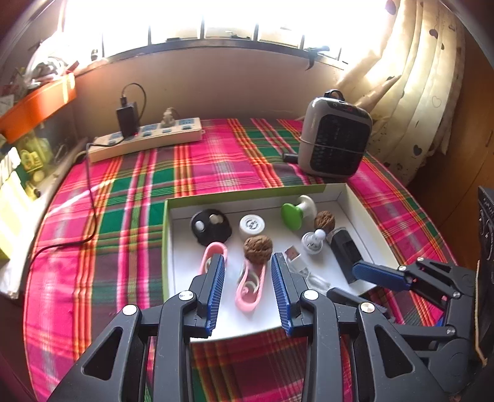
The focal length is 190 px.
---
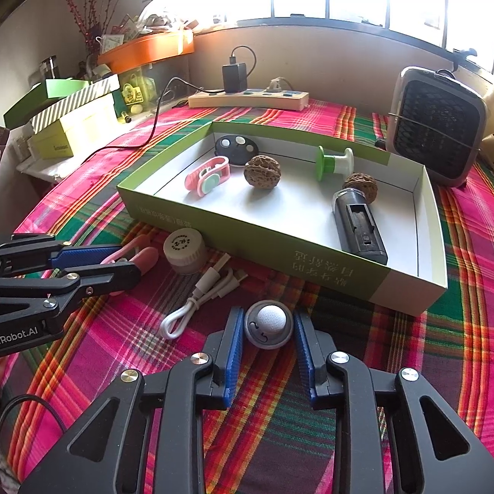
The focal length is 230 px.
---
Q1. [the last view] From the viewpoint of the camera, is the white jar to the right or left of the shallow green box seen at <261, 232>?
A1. Left.

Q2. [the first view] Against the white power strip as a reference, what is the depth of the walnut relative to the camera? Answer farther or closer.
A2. Closer.

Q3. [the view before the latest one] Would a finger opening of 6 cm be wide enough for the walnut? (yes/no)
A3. Yes.

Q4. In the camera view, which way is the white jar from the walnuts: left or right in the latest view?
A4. Left.

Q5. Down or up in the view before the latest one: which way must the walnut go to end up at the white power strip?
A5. Up.

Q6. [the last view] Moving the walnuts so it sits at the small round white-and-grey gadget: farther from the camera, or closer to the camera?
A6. Closer.

